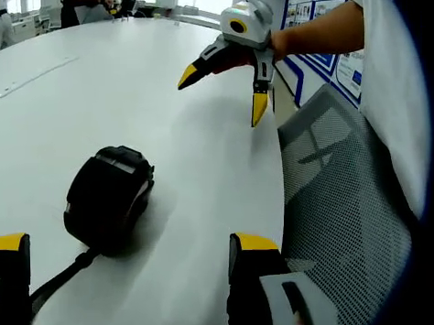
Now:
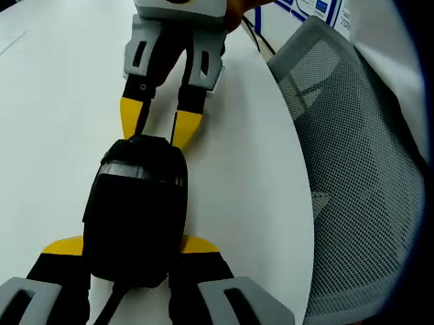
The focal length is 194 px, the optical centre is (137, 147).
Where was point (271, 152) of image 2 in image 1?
[250, 201]
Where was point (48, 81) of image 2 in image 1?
[89, 103]
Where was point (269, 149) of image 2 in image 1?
[249, 198]
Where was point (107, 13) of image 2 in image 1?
[153, 59]
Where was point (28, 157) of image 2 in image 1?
[56, 152]
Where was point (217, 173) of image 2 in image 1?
[193, 203]
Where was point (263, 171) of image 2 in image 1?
[235, 214]
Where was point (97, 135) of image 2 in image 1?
hidden
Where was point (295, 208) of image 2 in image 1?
hidden
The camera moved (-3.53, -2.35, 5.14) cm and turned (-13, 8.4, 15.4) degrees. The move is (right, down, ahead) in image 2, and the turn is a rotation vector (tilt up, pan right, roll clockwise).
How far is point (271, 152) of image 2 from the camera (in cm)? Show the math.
Match in image 1: (250, 201)
Lens distortion: too large to triangulate
Depth by eye: about 18.3 cm
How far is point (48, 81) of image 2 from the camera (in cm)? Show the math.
Match in image 1: (89, 103)
Lens distortion: too large to triangulate
Depth by eye: about 25.5 cm
